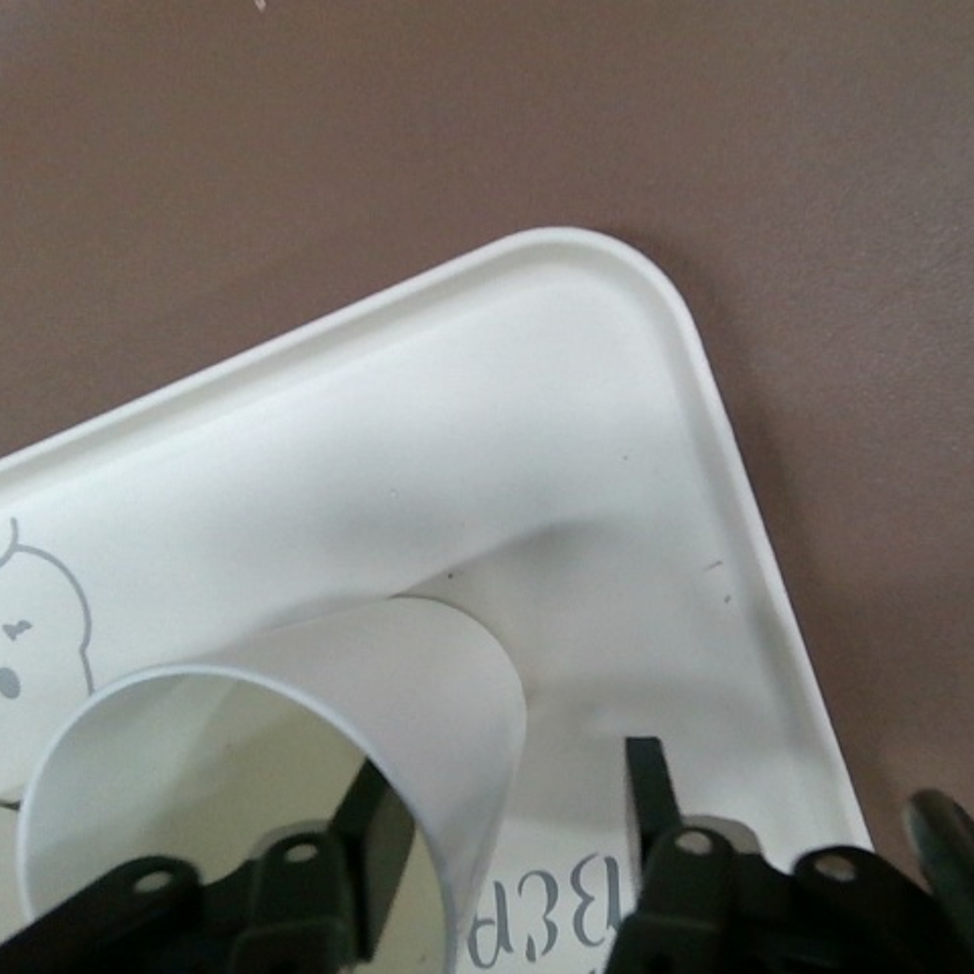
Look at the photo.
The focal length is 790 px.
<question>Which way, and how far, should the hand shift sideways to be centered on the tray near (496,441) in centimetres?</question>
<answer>left 0.6 centimetres</answer>
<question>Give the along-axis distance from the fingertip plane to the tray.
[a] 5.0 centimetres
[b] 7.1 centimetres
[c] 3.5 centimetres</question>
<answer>[c] 3.5 centimetres</answer>
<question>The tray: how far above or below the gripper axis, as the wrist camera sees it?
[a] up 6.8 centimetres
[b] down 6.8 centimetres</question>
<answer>[a] up 6.8 centimetres</answer>
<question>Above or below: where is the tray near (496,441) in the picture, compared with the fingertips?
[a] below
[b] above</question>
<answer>[b] above</answer>
